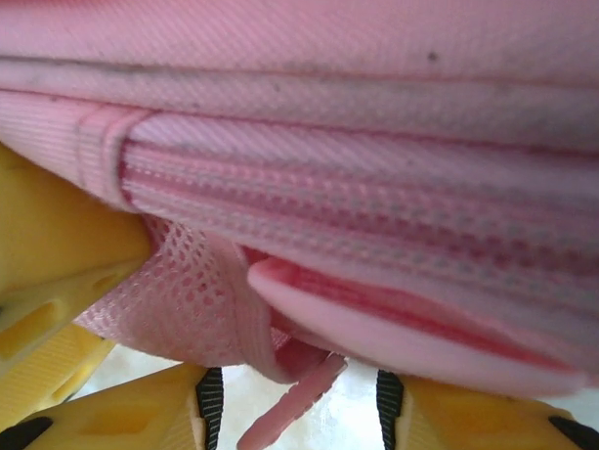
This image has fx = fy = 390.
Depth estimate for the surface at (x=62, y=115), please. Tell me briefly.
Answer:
The surface at (x=62, y=115) sits 5.0 centimeters from the camera.
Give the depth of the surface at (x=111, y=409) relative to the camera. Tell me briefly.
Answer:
In this image, the depth of the surface at (x=111, y=409) is roughly 6.9 centimeters.
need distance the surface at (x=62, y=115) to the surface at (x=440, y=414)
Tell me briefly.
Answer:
The distance separating the surface at (x=62, y=115) and the surface at (x=440, y=414) is roughly 7.4 centimeters.
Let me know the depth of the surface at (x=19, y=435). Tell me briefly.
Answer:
From the lens, the surface at (x=19, y=435) is about 5.8 centimeters away.
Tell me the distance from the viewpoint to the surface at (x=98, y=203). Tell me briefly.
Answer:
The estimated depth of the surface at (x=98, y=203) from the camera is 6.6 centimeters.
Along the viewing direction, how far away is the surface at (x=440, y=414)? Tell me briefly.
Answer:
The z-distance from the camera to the surface at (x=440, y=414) is 6.5 centimeters.
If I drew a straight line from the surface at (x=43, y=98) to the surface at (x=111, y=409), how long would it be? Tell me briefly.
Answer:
The surface at (x=43, y=98) and the surface at (x=111, y=409) sit about 5.4 centimeters from each other.
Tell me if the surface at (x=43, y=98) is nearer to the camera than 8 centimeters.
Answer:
Yep
